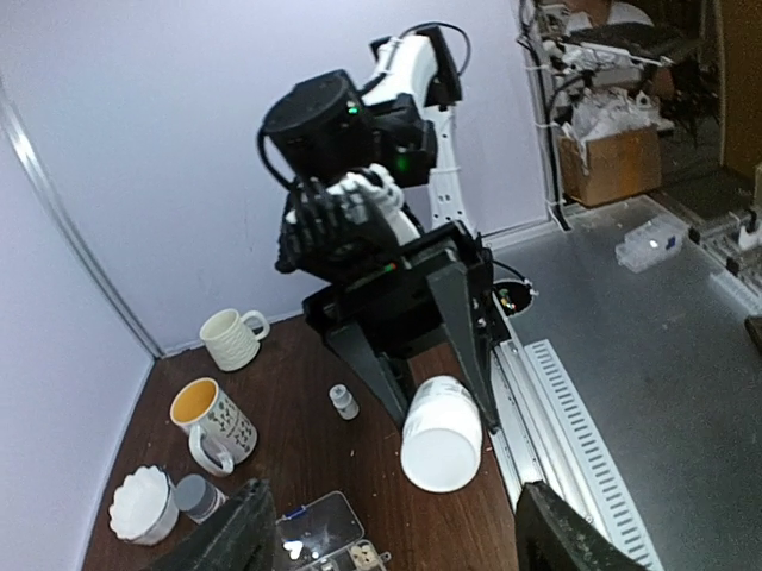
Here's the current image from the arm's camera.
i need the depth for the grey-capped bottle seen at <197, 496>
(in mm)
The depth is 393 millimetres.
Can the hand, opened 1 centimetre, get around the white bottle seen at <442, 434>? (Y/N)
N
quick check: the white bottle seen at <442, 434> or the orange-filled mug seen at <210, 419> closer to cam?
The white bottle is the nearer one.
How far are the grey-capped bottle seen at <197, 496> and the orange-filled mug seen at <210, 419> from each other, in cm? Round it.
About 12 centimetres apart.
